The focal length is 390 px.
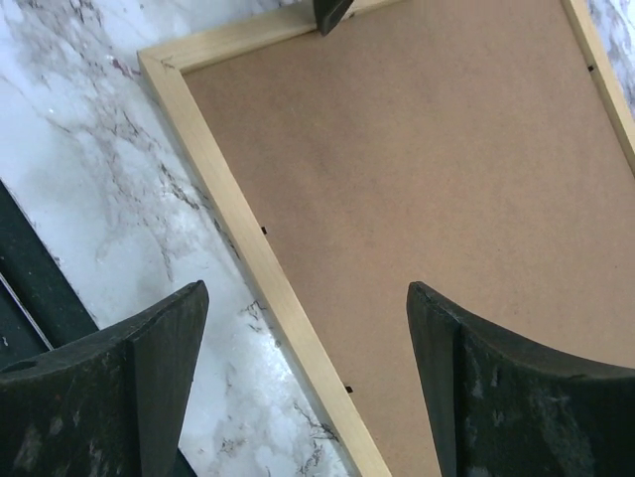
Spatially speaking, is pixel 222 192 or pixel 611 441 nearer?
pixel 611 441

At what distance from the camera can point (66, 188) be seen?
0.19 m

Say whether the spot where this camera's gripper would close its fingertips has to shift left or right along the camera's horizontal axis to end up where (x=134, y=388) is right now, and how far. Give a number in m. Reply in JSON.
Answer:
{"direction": "left", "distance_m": 0.038}

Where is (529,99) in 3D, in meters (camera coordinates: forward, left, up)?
(0.293, -0.159, 0.108)

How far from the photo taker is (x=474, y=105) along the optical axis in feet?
0.90

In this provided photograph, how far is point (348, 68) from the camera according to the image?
0.24 meters

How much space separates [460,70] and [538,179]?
10.0 cm

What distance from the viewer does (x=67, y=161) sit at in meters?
0.19

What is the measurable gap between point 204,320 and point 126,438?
0.216 feet

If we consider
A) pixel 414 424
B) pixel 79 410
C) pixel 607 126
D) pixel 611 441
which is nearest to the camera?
pixel 611 441

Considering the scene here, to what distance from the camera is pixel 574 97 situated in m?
0.31

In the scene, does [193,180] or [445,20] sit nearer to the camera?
[193,180]

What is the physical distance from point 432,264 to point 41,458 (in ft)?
0.73

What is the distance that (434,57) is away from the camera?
0.27 meters

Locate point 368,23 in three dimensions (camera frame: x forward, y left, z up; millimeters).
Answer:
(251, -31, 141)

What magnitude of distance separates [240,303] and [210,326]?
0.065 ft

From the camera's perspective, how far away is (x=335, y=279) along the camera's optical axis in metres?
0.23

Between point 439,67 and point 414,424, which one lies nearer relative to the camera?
point 414,424

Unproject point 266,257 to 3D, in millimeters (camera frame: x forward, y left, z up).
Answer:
(213, 30, -9)

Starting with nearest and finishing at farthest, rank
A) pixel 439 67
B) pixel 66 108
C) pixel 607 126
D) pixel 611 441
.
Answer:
1. pixel 611 441
2. pixel 66 108
3. pixel 439 67
4. pixel 607 126

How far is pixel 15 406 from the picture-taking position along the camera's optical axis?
56 millimetres

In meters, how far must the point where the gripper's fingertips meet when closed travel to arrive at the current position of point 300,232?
0.08

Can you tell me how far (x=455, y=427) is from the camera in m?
0.10

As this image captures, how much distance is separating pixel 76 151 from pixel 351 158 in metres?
0.15

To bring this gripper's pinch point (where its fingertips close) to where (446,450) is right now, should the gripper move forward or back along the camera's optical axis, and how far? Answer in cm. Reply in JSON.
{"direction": "back", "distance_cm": 4.4}

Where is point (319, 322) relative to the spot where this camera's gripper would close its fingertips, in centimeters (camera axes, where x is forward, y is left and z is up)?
(7.4, -0.5, -2.7)

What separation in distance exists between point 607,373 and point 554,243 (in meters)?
0.26
